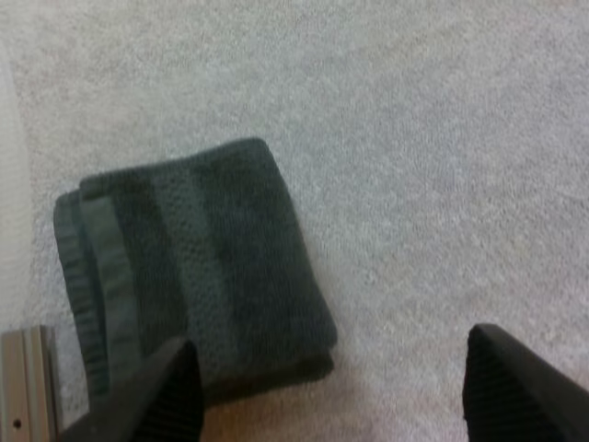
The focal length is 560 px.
**Question:** Work out how far pixel 54,311 is from the camera's viewpoint.
**Answer:** Maybe 36.9 cm.

**Question:** What's nearer the camera in this picture, pixel 86,153 or pixel 175,248?
**Answer:** Pixel 175,248 is the nearer one.

**Question:** Estimate how far from the lens the folded dark grey-green towel at 192,266 is.
**Answer:** I'd estimate 32.7 cm.

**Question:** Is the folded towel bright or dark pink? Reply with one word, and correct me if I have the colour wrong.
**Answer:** Grey-green

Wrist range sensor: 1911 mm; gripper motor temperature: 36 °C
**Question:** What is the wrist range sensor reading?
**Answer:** The wrist range sensor reads 1911 mm.

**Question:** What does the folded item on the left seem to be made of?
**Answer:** It seems to be made of soft fabric, like towelling.

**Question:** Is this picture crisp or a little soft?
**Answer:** It looks a little soft and lacks fine sharpness.

